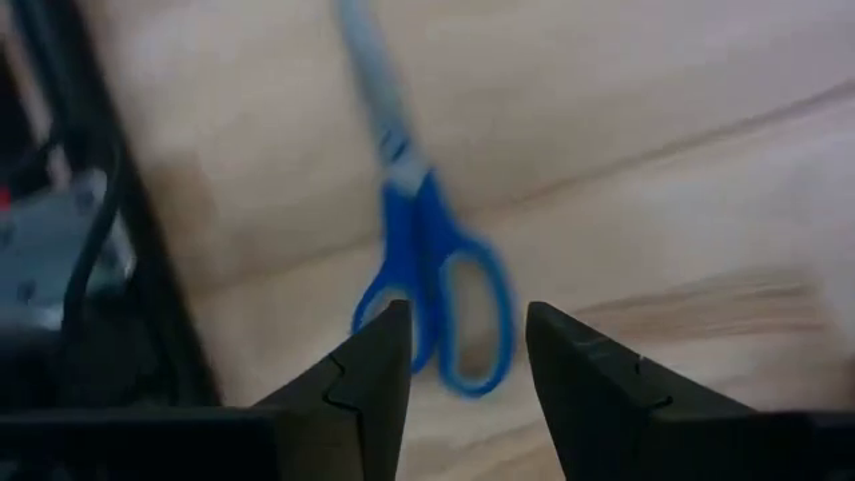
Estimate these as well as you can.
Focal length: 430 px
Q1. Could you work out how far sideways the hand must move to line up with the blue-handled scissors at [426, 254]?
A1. 0.5 in to the left

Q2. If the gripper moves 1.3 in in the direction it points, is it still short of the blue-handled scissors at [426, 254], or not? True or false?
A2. true

